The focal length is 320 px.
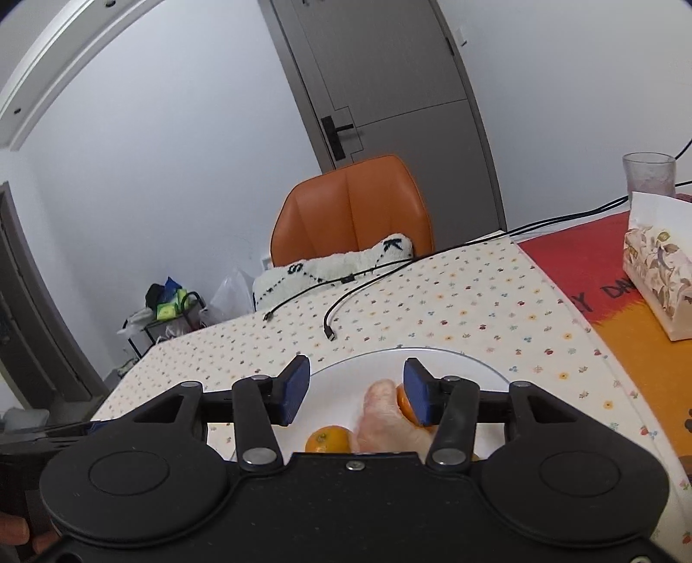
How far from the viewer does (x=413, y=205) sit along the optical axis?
2.368 ft

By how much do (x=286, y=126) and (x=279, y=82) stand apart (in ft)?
0.83

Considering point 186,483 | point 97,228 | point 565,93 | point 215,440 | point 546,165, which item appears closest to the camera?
point 186,483

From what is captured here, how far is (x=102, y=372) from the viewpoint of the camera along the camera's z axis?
2.14 meters

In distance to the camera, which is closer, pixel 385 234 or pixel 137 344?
pixel 385 234

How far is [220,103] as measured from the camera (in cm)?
143.0

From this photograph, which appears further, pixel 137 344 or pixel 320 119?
pixel 137 344

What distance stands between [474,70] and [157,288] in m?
2.17

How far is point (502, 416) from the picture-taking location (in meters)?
0.08

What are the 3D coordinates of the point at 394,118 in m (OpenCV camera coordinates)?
(0.196, -0.849, 1.472)

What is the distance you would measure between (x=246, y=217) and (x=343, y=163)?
61.4cm

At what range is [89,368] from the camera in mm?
1992

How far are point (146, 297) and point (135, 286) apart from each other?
21.8 cm

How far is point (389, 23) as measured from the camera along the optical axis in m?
1.25

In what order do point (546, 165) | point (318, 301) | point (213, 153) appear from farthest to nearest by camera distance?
point (213, 153) → point (546, 165) → point (318, 301)

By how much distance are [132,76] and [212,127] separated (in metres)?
0.73

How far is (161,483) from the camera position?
0.138 feet

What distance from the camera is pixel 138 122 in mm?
1430

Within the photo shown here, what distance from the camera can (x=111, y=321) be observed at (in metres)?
2.01

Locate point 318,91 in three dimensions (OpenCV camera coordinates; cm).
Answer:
(-19.1, -98.2, 141.6)

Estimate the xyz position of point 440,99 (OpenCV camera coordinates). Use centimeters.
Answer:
(43.6, -95.6, 141.9)

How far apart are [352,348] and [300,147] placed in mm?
1457

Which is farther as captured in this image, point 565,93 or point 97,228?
point 97,228
